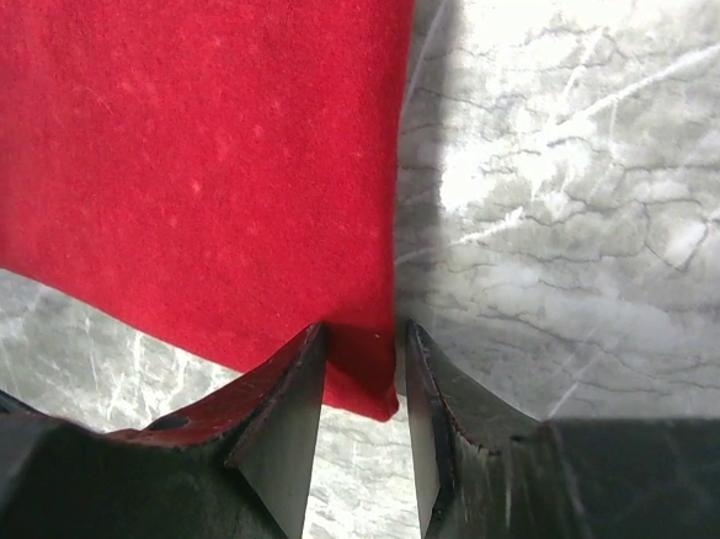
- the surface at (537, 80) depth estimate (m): 0.107
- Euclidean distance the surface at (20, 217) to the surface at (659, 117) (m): 0.252
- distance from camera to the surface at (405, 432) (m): 0.167
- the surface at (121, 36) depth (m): 0.152
